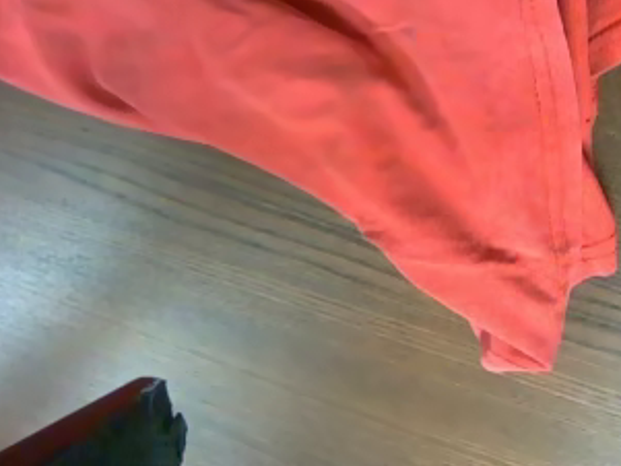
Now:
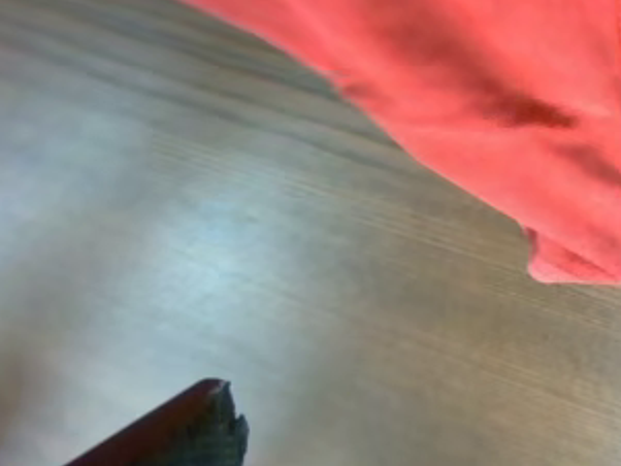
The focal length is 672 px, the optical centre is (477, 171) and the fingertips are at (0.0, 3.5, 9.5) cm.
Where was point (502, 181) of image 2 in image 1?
[469, 298]
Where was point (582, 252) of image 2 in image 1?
[522, 348]
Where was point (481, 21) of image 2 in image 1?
[461, 196]
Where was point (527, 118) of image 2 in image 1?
[487, 257]
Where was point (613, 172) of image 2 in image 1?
[542, 293]
